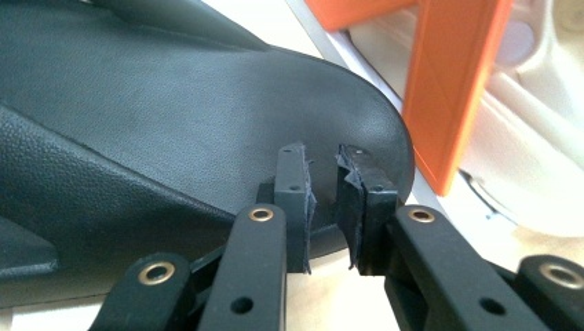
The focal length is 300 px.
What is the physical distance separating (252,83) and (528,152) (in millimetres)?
127

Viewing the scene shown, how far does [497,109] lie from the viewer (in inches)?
5.11

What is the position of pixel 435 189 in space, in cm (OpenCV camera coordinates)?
(6.9, 1.1, 14.2)

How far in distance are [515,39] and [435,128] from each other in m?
0.044

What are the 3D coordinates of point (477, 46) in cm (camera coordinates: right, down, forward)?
(6.6, -4.3, 10.6)

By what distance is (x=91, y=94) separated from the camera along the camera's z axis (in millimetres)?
115

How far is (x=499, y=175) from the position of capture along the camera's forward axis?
0.139 meters

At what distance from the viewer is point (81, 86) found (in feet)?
0.377

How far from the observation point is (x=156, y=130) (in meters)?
0.116

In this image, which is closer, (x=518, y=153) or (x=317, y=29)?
(x=518, y=153)

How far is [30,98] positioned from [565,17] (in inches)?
7.74

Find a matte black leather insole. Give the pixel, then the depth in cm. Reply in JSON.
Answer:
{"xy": [171, 124], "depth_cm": 12.0}

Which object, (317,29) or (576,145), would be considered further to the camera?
(317,29)

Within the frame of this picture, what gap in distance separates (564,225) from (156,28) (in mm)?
213

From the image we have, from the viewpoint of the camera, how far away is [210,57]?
5.85 inches

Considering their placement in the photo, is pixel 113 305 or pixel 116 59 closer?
pixel 113 305

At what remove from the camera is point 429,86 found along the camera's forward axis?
0.126 meters

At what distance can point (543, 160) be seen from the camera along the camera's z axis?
0.406 ft
